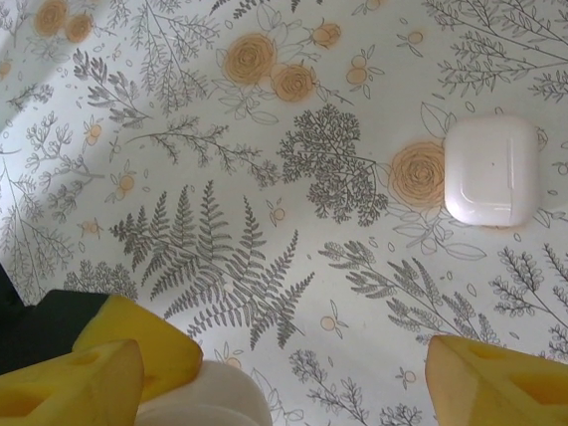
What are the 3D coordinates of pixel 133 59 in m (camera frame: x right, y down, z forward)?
(-0.123, -0.125, 0.312)

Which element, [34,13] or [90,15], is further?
[34,13]

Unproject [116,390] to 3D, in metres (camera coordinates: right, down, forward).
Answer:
(-0.035, 0.037, 0.080)

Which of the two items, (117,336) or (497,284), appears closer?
(117,336)

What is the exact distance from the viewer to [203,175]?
0.274 metres

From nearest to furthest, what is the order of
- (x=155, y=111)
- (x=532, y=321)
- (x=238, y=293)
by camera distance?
(x=532, y=321) → (x=238, y=293) → (x=155, y=111)

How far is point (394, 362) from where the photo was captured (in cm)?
21.6

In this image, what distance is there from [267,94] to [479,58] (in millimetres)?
135

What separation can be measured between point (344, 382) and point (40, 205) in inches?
10.81

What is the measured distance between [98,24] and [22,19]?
99 mm

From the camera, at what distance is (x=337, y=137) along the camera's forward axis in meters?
0.248

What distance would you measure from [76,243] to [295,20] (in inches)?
9.24

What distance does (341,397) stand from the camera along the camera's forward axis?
0.221m

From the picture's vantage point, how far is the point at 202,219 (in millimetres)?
268

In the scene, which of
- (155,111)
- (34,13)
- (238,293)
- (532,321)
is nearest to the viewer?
(532,321)

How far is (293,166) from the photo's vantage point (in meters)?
0.254

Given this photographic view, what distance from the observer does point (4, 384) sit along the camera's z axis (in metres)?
0.070

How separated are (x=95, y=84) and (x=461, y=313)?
32.0 cm

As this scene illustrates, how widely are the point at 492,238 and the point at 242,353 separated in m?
0.162

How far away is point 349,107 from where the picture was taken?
9.79 inches

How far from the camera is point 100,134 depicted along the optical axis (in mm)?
309

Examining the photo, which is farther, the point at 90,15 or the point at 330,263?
the point at 90,15

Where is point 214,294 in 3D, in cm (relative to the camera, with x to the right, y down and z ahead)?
(-4.6, 5.3, 25.6)
